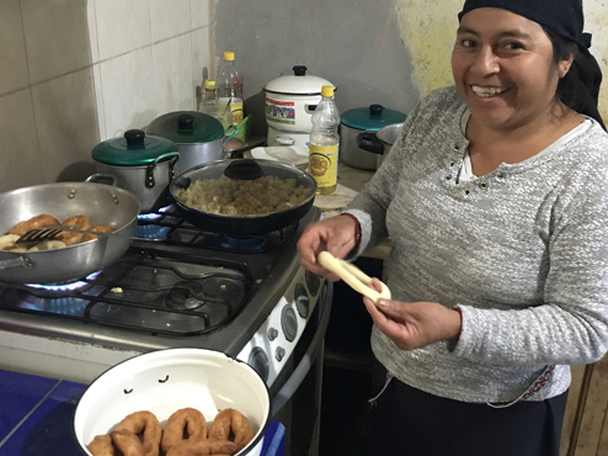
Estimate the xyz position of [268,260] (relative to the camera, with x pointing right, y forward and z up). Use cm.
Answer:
(-7, 122, -6)

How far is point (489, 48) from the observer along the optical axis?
90 cm

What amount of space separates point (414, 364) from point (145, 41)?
1106 millimetres

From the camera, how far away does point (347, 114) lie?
1907 mm

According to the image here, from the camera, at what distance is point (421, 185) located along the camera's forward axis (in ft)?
3.47

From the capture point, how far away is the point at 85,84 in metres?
1.40

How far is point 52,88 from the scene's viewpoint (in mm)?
1299

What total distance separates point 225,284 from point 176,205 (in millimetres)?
239

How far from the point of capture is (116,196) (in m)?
1.22

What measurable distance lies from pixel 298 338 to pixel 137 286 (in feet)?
1.02

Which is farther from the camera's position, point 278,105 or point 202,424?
point 278,105

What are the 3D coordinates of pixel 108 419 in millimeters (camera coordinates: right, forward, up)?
(-262, 848, -257)

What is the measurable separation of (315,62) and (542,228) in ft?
4.23

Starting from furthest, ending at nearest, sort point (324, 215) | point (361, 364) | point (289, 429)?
1. point (361, 364)
2. point (324, 215)
3. point (289, 429)

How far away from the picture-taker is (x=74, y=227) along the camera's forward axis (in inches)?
41.5

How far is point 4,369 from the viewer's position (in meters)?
1.03

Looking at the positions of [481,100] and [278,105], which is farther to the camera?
[278,105]

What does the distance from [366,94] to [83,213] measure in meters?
1.11

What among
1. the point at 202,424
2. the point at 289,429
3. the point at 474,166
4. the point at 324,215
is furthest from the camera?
the point at 324,215

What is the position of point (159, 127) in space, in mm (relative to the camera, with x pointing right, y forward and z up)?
(-353, 1508, 247)

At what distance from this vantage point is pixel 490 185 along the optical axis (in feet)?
3.15

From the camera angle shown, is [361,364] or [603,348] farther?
[361,364]

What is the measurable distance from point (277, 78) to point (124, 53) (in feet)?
1.85
